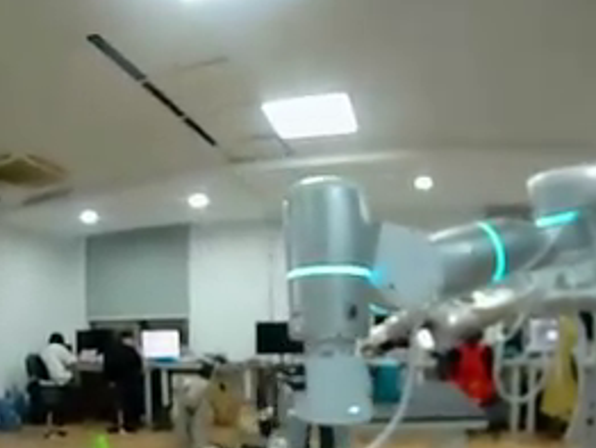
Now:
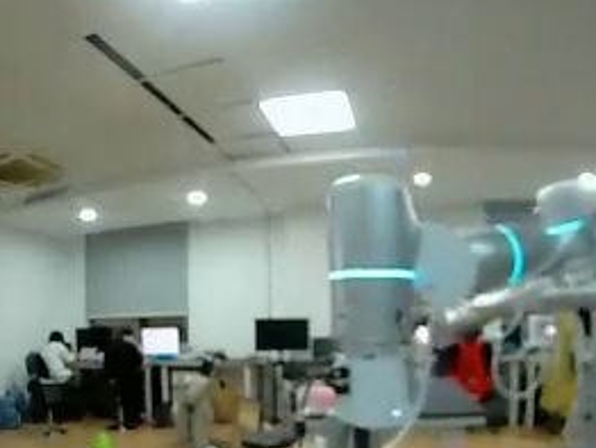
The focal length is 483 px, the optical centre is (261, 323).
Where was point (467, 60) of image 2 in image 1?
[469, 62]
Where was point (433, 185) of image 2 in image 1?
[435, 189]
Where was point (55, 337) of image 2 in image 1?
[56, 339]
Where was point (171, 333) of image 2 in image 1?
[172, 335]
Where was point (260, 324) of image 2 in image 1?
[261, 327]
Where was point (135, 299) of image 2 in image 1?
[136, 301]
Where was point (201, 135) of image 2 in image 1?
[203, 137]
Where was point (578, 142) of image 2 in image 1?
[577, 143]
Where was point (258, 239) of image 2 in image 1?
[260, 242]
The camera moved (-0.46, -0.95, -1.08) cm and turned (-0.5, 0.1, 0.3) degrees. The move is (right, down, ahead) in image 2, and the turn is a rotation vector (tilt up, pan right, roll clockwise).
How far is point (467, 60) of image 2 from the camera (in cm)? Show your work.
In image 1: (469, 62)
Lens distortion: too large to triangulate
Depth ≈ 243.0 cm
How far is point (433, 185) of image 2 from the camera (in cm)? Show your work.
In image 1: (435, 189)
Lens distortion: too large to triangulate
Depth ≈ 465.6 cm
